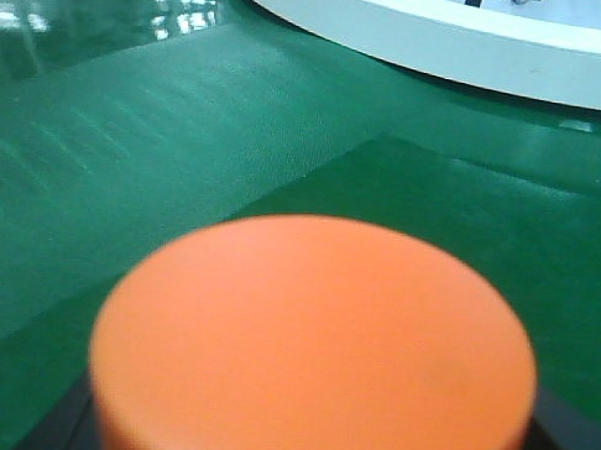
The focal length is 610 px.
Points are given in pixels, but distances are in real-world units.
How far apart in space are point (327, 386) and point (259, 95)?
0.28m

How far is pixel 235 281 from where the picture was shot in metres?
0.08

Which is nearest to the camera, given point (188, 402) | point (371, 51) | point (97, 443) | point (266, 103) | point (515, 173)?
point (188, 402)

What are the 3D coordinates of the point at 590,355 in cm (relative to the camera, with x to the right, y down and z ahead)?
(9.4, 4.2, 20.1)

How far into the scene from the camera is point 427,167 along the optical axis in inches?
11.39

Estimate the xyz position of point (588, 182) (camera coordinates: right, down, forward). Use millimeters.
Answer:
(136, -20, 293)

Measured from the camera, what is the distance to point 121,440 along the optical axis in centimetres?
6.2

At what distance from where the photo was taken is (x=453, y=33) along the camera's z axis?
331 mm

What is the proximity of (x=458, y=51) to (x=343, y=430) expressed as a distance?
30.6 cm

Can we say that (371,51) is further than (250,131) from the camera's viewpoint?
Yes

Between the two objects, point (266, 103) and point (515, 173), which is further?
point (266, 103)

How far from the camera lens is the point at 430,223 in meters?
0.25

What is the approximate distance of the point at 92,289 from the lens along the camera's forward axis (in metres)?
0.20

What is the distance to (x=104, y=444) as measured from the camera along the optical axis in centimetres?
6.9

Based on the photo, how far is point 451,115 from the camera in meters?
0.34

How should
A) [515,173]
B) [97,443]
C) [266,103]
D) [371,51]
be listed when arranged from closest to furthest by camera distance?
[97,443] < [515,173] < [266,103] < [371,51]

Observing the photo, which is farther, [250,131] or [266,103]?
[266,103]

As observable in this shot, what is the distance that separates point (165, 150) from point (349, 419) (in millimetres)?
226

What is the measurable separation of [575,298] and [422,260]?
162 millimetres

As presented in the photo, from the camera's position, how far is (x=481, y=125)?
331 mm

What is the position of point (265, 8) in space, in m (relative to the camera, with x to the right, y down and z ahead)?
(-0.026, -0.161, 0.453)

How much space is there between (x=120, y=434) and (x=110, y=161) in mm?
213
